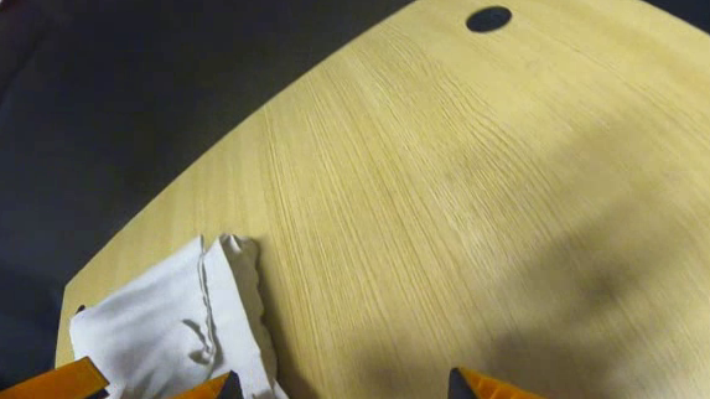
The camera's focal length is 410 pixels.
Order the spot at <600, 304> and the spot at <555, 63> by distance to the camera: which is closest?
The spot at <600, 304>.
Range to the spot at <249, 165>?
Maybe 48.5 centimetres.
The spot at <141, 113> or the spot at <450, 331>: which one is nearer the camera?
The spot at <450, 331>, I think.
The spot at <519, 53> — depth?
Maybe 32.9 centimetres.
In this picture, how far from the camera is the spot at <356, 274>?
Looks like 30.4 centimetres.
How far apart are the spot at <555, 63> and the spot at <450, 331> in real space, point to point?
Looks like 26.5 centimetres.
